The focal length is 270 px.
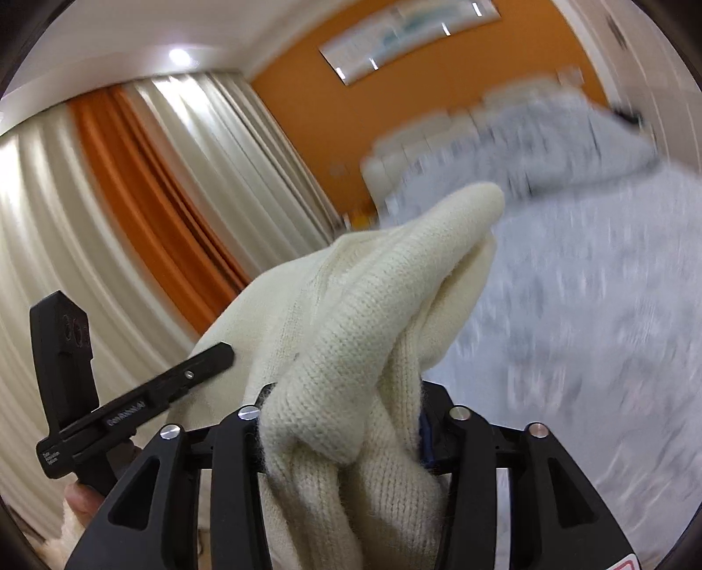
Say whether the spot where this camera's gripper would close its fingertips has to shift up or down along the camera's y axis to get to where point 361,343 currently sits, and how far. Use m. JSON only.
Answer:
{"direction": "up", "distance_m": 0.023}

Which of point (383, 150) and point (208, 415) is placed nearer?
point (208, 415)

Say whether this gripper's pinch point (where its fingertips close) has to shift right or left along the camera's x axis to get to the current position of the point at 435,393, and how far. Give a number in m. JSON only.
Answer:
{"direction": "right", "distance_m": 0.028}

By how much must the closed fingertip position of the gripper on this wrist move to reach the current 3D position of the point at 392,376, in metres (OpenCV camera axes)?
(0.012, -0.011, -0.048)

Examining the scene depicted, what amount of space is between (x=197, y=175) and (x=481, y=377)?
1719 mm

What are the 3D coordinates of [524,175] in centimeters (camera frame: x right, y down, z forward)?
(68.0, -47.0, 83.8)

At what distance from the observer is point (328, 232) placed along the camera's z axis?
2281mm

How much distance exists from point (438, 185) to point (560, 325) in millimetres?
988

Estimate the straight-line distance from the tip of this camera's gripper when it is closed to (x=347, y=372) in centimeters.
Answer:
6.1

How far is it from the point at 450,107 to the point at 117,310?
2.41m

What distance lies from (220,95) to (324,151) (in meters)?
1.09

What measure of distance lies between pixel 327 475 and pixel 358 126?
2374 millimetres

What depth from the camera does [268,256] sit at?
1.68 metres

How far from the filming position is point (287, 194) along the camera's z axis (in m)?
1.97

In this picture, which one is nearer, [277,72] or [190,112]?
[190,112]

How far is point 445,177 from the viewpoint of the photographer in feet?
4.00

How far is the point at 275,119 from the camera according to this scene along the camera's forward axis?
2.11 m

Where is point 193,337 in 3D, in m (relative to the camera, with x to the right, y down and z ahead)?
(-0.784, 0.213, 1.172)

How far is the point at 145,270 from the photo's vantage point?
3.382 ft

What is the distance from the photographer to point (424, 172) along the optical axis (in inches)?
53.84

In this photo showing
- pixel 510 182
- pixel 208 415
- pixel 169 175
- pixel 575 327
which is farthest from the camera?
pixel 169 175

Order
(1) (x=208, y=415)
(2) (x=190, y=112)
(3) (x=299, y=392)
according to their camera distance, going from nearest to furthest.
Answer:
(3) (x=299, y=392) < (1) (x=208, y=415) < (2) (x=190, y=112)

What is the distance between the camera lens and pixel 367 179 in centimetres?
190.4

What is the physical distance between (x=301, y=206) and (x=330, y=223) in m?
0.41

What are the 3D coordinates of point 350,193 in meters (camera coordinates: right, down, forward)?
(-0.010, -0.918, 2.352)

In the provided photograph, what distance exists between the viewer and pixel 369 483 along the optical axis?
62mm
